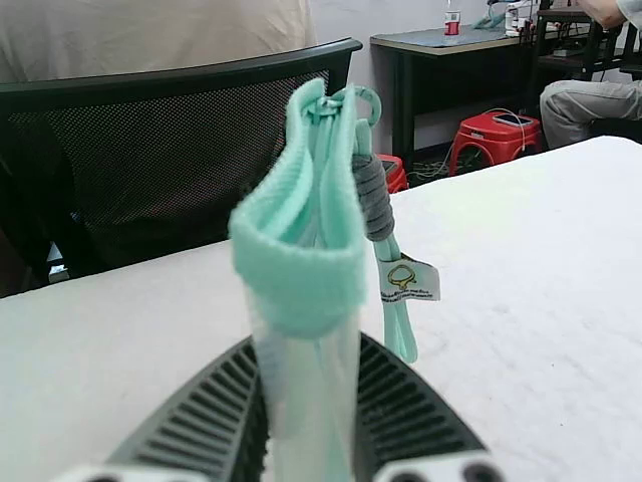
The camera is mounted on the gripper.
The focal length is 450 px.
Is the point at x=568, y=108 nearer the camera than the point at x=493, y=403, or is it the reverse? point at x=493, y=403
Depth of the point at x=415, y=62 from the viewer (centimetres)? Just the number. 203.1
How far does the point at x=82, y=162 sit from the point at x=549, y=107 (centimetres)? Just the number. 160.7
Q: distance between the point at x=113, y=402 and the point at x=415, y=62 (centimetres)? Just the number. 202.4
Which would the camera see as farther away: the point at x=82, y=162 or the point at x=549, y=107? point at x=549, y=107
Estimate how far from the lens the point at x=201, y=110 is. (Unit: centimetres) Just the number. 59.1
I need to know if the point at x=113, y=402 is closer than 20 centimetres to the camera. no
